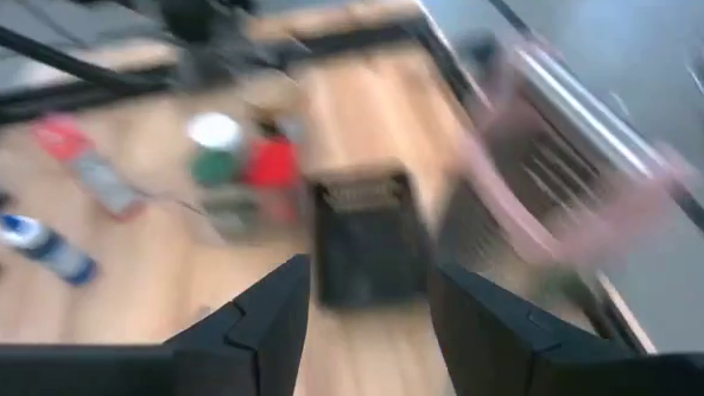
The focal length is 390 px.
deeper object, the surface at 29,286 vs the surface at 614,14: the surface at 614,14
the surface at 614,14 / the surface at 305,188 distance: 251.3 centimetres
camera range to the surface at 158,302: 40.8 centimetres
